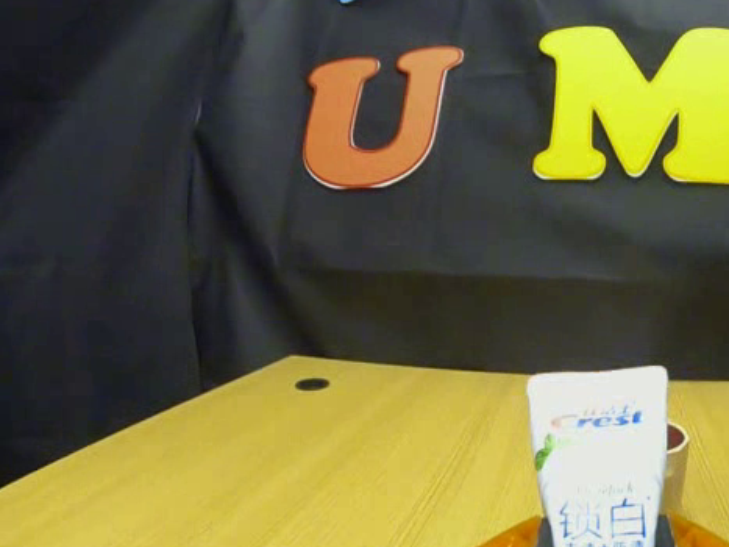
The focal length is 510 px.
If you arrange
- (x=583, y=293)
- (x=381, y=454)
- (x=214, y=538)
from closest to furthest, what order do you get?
1. (x=214, y=538)
2. (x=381, y=454)
3. (x=583, y=293)

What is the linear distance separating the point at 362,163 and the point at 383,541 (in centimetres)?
65.6

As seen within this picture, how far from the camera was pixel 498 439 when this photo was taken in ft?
1.622

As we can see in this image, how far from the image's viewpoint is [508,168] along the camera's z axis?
72.1cm

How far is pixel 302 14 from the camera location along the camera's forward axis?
878 millimetres

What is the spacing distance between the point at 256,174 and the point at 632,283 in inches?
26.43

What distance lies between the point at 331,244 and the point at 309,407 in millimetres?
326

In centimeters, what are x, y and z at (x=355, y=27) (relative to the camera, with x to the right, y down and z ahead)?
(-7.3, -50.8, 84.8)

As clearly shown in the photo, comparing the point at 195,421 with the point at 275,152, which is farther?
the point at 275,152

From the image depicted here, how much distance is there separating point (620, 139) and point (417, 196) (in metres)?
0.326

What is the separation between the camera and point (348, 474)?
1.477 feet

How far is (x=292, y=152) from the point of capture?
88.0 centimetres

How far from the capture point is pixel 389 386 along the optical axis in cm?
71.2

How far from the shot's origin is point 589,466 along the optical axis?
0.357ft

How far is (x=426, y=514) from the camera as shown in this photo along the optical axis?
365 millimetres

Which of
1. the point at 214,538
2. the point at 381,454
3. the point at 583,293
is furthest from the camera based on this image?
the point at 583,293

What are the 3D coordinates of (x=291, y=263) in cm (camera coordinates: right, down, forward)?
(-13.4, -2.2, 89.5)

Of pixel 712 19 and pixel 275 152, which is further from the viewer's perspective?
pixel 275 152

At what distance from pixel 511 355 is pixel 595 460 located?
2.148ft

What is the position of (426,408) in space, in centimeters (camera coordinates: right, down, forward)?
(7.2, 19.2, 61.2)

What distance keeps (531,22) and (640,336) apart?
0.605m

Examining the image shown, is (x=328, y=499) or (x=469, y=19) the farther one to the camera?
(x=469, y=19)

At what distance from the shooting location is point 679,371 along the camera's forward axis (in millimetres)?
616
